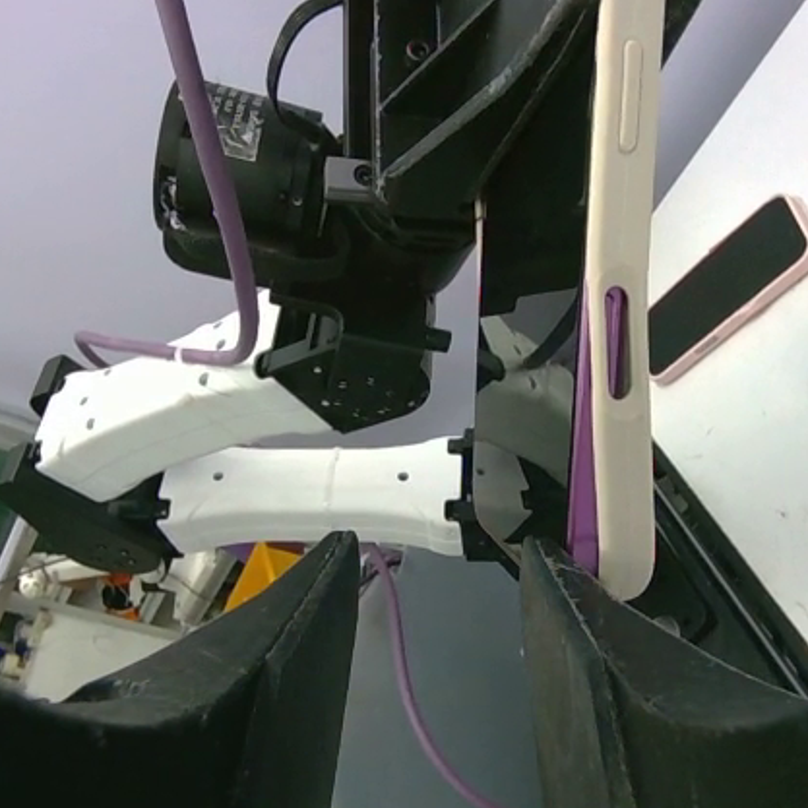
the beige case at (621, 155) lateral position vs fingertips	0.031 m to the right
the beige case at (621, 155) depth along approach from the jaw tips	0.040 m
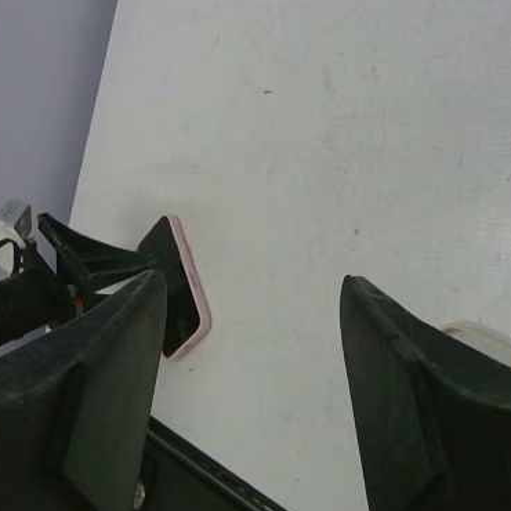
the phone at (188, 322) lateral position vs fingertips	0.071 m to the left
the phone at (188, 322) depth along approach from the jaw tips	0.184 m
